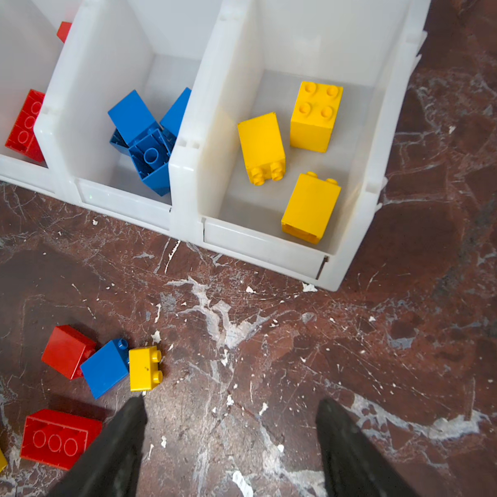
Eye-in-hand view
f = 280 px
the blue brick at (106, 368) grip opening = 1.7 in
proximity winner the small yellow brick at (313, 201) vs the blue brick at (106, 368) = the small yellow brick
